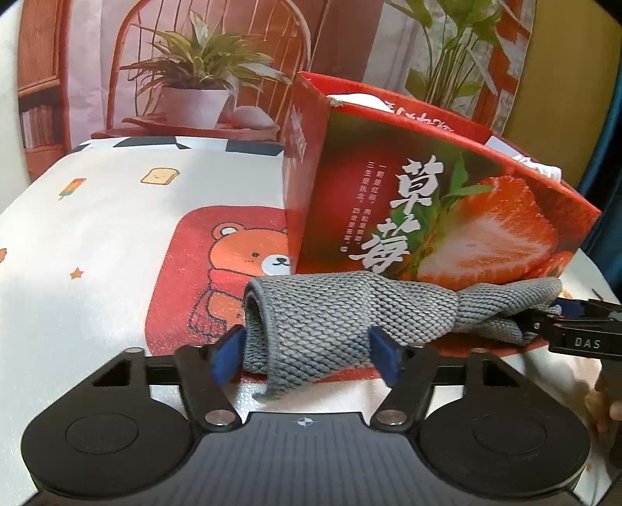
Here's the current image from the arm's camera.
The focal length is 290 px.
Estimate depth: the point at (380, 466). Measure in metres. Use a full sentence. The distance from the camera to the point at (380, 466) is 0.045 m.
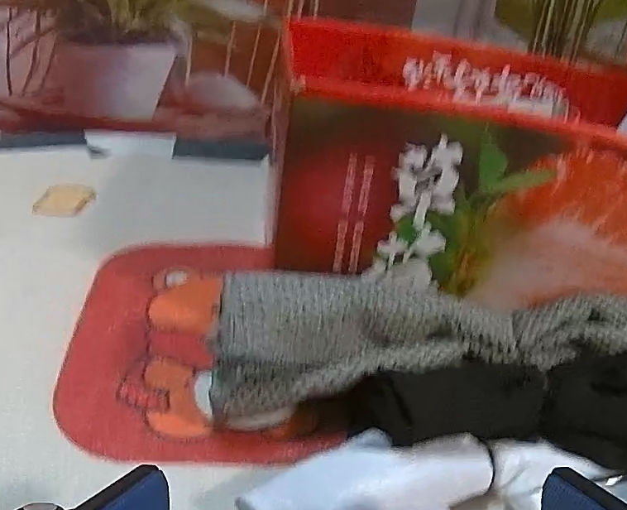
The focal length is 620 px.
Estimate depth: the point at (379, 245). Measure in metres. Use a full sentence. The distance from the camera to the point at (379, 245) is 0.257 m.
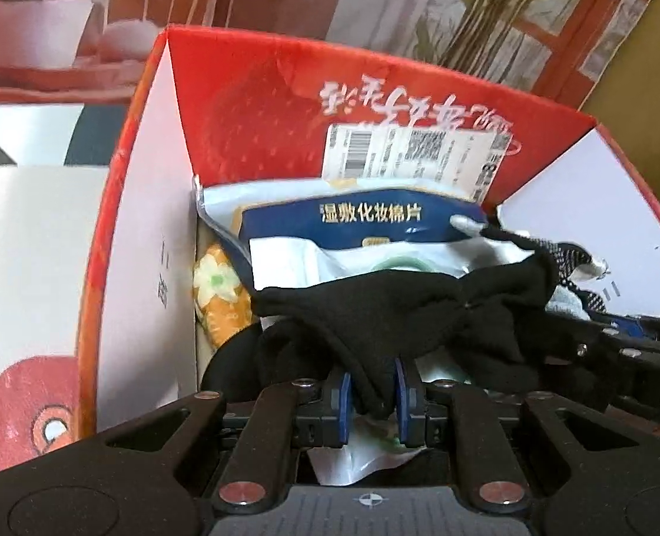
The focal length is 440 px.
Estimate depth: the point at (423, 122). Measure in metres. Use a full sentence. The distance from the camera to the point at (423, 122) is 0.241 m.
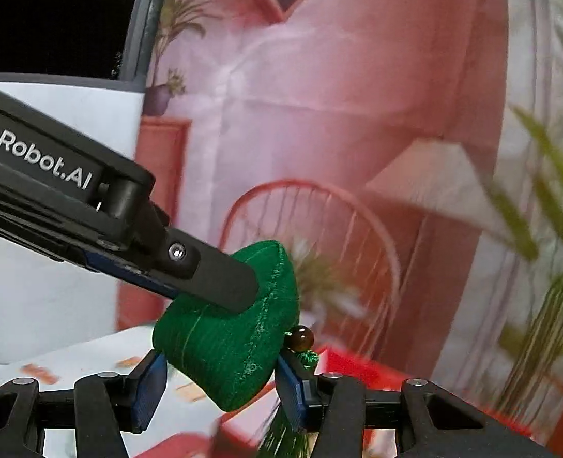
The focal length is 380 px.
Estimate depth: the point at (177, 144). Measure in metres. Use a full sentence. The distance from the camera to the point at (177, 144) is 0.910 m.
